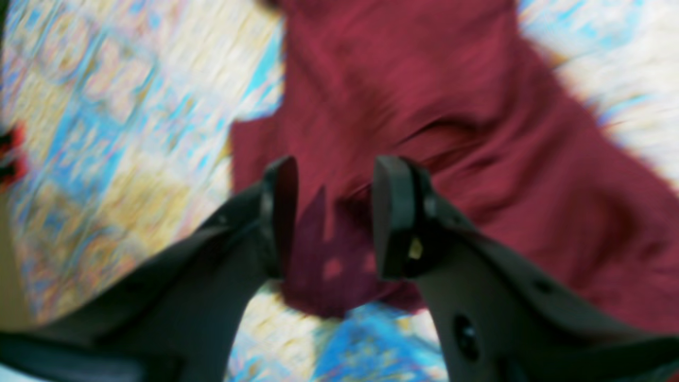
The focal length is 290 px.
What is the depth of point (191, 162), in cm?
27.8
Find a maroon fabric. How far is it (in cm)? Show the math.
Pixel: (420, 84)
Endpoints: (233, 150), (642, 167)
Size in pixels = √((642 - 233)² + (167 - 150)²) = 409 px
True size ≈ 32.3 cm
Depth = focal length × true size / size in pixels = 290 × 32.3 / 409 = 22.9 cm
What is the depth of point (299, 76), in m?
0.255
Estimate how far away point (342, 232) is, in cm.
24.6
